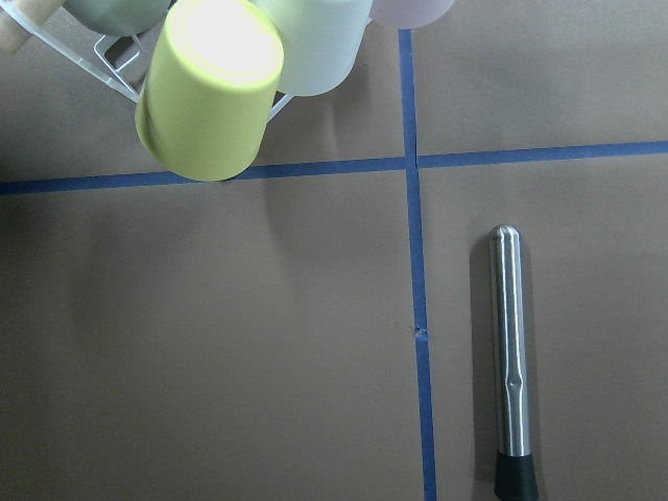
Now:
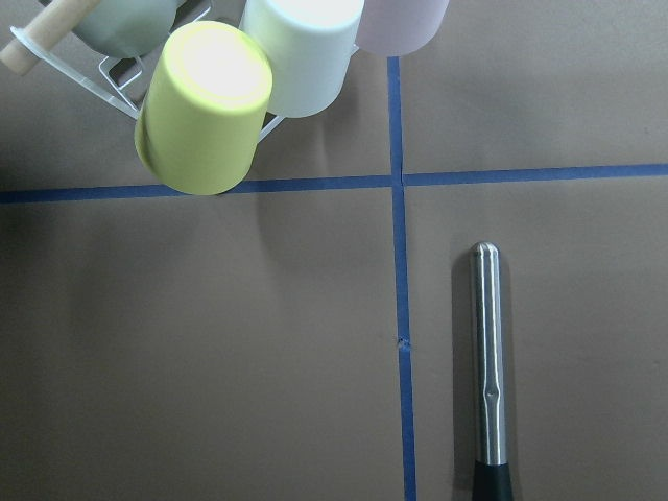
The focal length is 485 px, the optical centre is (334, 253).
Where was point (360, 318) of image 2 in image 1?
[375, 308]
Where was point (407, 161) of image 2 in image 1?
[421, 141]
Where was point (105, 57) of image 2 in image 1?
[101, 37]
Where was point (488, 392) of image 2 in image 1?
[511, 382]
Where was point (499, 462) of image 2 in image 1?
[522, 454]
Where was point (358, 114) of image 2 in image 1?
[369, 93]
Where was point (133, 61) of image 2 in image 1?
[130, 40]
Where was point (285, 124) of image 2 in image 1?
[294, 104]
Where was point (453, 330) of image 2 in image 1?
[472, 318]
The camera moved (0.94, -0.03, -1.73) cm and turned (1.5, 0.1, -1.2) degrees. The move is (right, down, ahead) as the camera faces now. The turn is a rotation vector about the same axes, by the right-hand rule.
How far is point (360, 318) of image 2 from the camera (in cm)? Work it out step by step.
Same point in image 1: (375, 308)
Lens distortion: small
With the camera's turn undone = (375, 308) rotated by (-1.5, -0.1, 1.2) degrees = (373, 322)
Shift in x = 373 - 360 = 13 px
Pixels from centre = 373 - 334 = 39 px
Depth = (focal length * move right - pixels from centre * move ahead) / shift = (485 * 0.94 - 39 * (-1.73)) / 13 = (455.9 - (-67.47)) / 13 = 523.37 / 13 = 40.3 cm
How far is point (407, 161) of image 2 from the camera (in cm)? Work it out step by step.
Same point in image 1: (421, 141)
Lens distortion: small
With the camera's turn undone = (421, 141) rotated by (-1.5, -0.1, 1.2) degrees = (422, 156)
Shift in x = 422 - 407 = 15 px
Pixels from centre = 422 - 334 = 88 px
Depth = (focal length * move right - pixels from centre * move ahead) / shift = (485 * 0.94 - 88 * (-1.73)) / 15 = (455.9 - (-152.24)) / 15 = 608.14 / 15 = 40.5 cm
